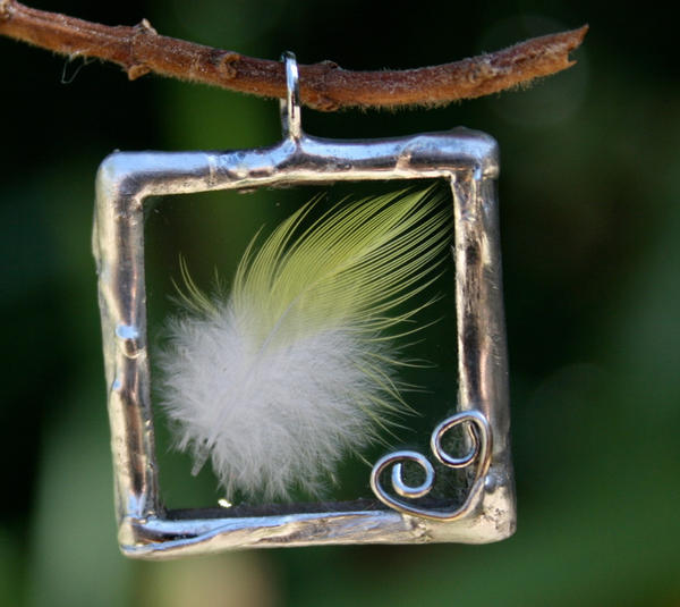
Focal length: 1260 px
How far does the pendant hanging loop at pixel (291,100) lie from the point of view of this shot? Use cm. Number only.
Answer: 9.2
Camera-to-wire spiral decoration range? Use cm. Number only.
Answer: 9.2
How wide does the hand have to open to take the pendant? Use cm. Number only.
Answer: 3.0
